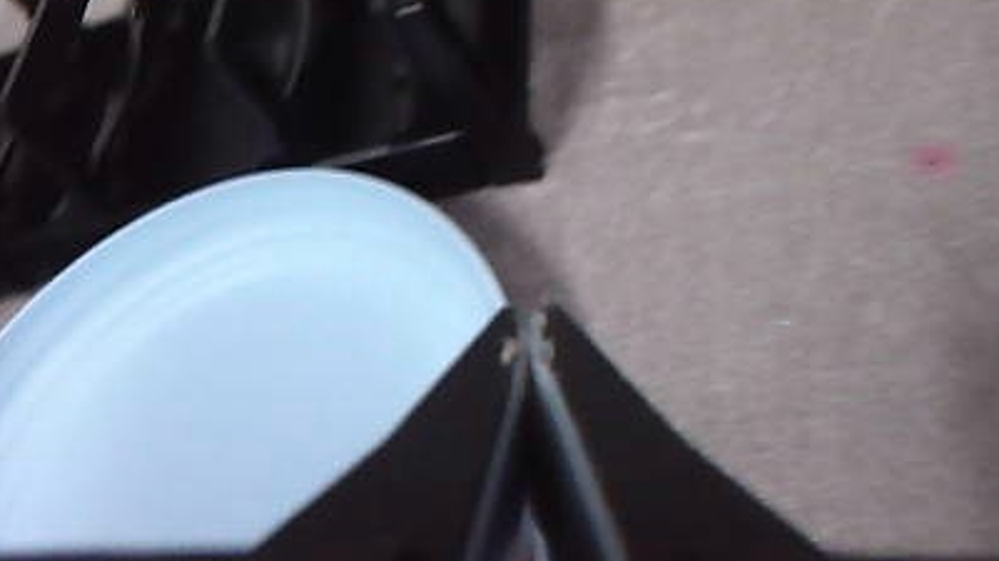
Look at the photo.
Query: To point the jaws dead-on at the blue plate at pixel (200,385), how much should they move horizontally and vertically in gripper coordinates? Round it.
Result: Move 4 in to the left and 5 in down.
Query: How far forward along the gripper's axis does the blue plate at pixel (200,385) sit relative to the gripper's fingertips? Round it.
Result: 7 in more.
